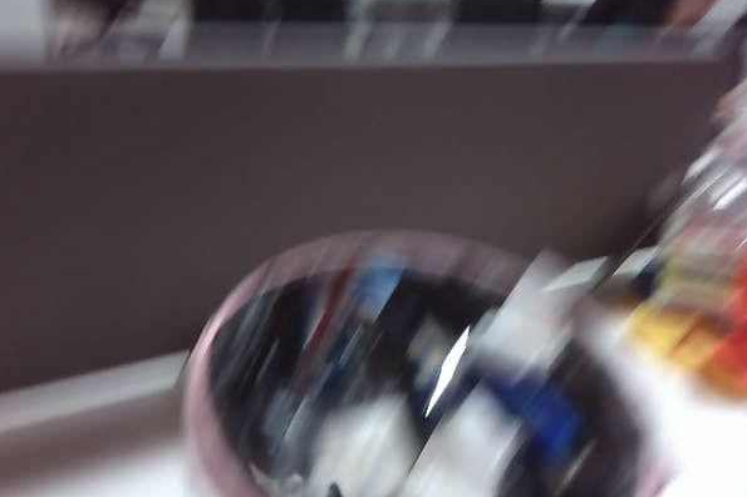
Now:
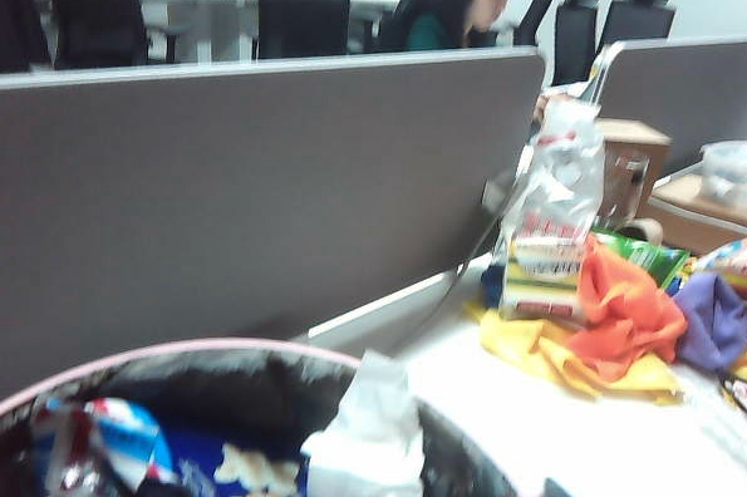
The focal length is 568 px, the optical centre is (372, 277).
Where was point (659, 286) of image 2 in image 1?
out of view
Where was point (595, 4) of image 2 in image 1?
out of view
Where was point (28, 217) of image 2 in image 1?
[292, 161]
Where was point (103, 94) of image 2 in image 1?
[355, 75]
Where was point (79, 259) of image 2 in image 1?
[317, 197]
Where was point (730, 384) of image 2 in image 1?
out of view
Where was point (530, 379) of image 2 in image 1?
[676, 365]
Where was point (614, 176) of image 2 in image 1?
out of view
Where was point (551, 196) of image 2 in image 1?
[725, 196]
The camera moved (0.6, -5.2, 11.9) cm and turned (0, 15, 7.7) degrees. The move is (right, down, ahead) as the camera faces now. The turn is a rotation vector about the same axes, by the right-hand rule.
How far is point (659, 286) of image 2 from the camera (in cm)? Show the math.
Match in image 1: out of view, so can't triangulate
Depth by eye ≈ 79.3 cm
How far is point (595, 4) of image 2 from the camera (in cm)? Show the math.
Match in image 1: out of view, so can't triangulate
Depth by eye ≈ 301.2 cm
